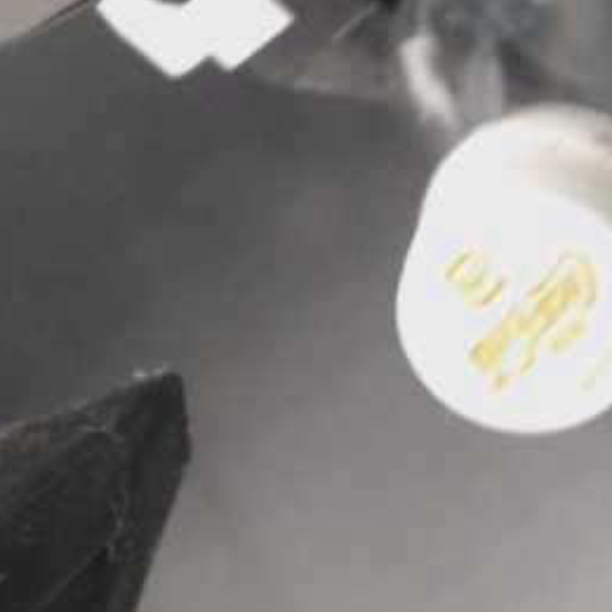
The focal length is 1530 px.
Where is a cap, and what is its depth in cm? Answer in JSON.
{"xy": [544, 250], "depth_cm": 17.7}
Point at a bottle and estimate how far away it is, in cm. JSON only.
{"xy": [596, 38], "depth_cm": 22.9}
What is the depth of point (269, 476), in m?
0.44
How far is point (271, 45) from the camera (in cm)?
28.9
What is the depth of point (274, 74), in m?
0.29
